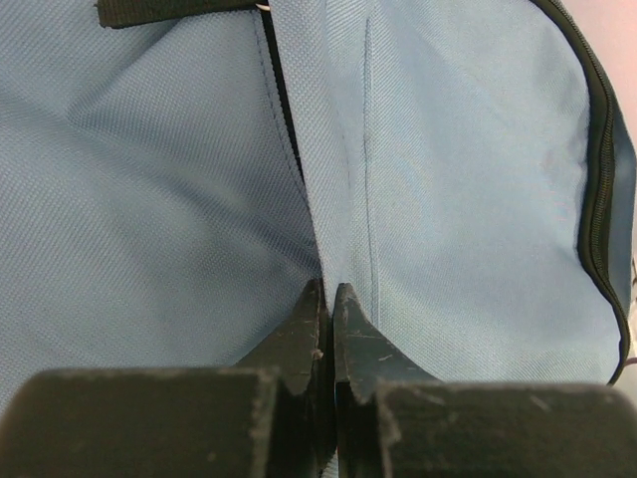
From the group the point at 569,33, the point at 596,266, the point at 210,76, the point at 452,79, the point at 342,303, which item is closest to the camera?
the point at 342,303

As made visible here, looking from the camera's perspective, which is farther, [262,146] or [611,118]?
[611,118]

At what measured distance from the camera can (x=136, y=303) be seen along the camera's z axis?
5.38 inches

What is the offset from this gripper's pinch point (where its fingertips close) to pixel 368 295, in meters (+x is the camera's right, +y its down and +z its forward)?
(0.015, 0.002, 0.011)

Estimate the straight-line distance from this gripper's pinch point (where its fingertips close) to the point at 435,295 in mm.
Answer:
58

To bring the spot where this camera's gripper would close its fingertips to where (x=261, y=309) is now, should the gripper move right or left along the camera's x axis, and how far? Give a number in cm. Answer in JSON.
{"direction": "left", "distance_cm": 2.4}

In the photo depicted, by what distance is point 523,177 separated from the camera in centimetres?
22.5

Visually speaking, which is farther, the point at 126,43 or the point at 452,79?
the point at 452,79

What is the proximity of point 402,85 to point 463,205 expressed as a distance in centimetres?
6.2

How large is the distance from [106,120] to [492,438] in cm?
13.5

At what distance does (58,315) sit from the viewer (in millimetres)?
129

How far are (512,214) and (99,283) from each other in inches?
7.43

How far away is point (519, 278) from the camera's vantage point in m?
0.218

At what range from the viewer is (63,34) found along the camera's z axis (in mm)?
126

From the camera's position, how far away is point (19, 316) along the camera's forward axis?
126 mm

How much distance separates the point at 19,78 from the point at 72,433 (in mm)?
128

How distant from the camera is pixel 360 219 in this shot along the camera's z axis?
0.160 meters

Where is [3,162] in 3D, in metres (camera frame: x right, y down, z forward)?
(-0.087, -0.021, 0.120)

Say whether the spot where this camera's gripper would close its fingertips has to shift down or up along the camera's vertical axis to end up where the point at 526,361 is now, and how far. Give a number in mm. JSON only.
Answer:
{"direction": "down", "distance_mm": 42}

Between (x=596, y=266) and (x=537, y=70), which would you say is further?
(x=596, y=266)

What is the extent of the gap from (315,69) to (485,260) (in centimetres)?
12.4

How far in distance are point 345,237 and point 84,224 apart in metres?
0.080

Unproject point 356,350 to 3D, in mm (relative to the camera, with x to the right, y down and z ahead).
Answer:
(8, 23, 91)

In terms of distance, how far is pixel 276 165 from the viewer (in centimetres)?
14.7

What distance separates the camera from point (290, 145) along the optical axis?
148mm

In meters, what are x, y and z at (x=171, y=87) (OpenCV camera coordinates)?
(-0.046, -0.047, 0.135)

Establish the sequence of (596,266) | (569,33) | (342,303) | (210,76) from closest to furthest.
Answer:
1. (342,303)
2. (210,76)
3. (569,33)
4. (596,266)
